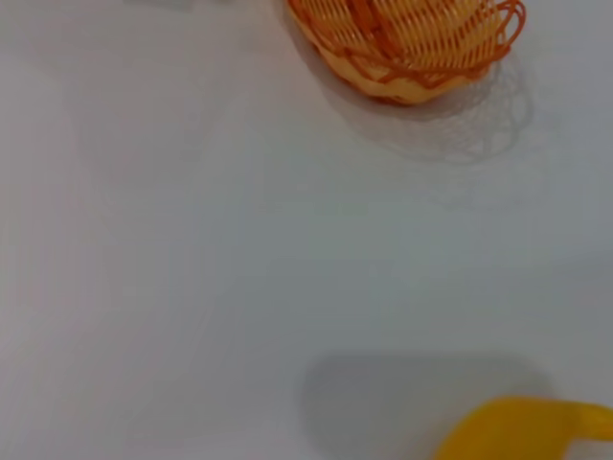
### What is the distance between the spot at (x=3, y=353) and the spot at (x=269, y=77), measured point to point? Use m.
0.183 metres.

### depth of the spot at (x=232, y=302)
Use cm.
24.3 centimetres.

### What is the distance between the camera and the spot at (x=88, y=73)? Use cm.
29.7 centimetres.

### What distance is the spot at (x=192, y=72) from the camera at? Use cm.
30.6 centimetres.

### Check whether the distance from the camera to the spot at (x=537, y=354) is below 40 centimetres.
Yes.

